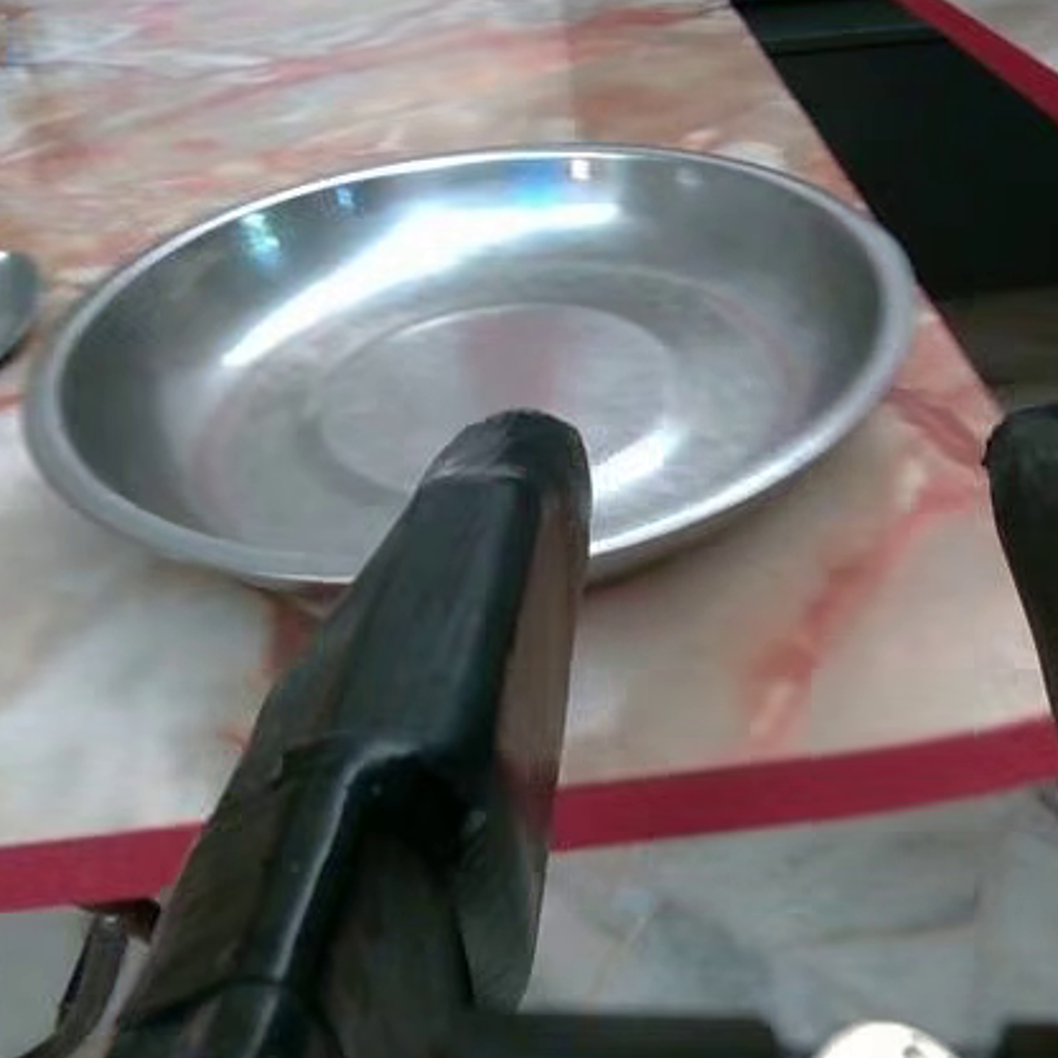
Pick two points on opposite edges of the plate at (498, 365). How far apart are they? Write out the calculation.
Physical span ≈ 18.4 cm
Endpoints: (30, 378), (907, 355)
Span in the image = √((907 − 30)² + (378 − 355)²) = 877 px
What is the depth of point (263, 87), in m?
0.544
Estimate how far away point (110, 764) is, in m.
0.164
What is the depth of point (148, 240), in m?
0.346
